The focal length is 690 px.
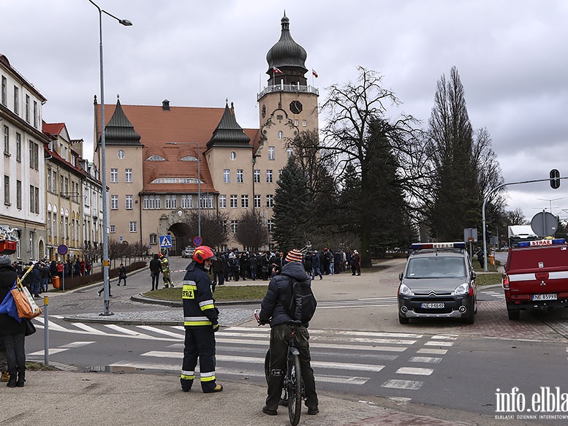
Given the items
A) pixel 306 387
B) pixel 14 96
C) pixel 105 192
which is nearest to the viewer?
pixel 306 387

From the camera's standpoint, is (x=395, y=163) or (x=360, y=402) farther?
(x=395, y=163)

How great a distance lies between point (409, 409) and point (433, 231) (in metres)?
42.2

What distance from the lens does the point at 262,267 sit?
4020 centimetres

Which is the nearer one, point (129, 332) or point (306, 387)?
point (306, 387)

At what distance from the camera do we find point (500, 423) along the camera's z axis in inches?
284

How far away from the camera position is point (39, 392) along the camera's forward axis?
8782mm

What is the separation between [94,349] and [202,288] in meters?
6.39

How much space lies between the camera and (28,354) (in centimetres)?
1329

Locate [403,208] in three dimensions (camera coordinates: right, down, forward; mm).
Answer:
(8272, -305, 48240)

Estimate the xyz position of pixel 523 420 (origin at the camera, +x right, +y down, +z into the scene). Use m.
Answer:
(2.53, 2.19, 7.35)

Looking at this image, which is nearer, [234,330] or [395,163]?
[234,330]

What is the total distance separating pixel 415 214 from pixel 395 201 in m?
1.85

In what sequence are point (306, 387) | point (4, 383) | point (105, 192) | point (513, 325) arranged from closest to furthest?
1. point (306, 387)
2. point (4, 383)
3. point (513, 325)
4. point (105, 192)

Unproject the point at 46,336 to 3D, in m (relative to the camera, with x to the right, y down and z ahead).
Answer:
(-3.98, 2.07, 11.65)

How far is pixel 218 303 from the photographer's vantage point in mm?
24506

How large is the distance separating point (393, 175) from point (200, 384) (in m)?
40.0

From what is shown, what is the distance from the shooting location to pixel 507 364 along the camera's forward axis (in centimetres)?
1087

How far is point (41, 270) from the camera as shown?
35.5 metres

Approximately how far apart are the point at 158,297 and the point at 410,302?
1340 centimetres

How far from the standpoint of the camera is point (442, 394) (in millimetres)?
8686

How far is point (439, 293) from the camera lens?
1652 centimetres

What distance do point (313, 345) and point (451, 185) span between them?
3454 centimetres
